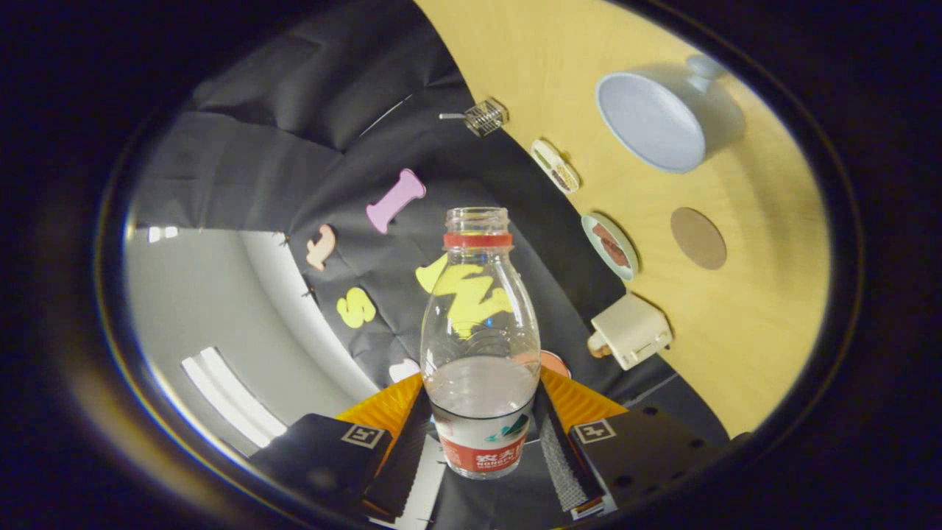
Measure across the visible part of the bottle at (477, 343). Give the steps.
True size ≈ 5.5 cm
Endpoints: (421, 343), (539, 343)
Size in the image = 539 - 421 = 118 px
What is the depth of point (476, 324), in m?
0.099
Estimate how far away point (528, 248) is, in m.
0.796
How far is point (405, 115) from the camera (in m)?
0.803
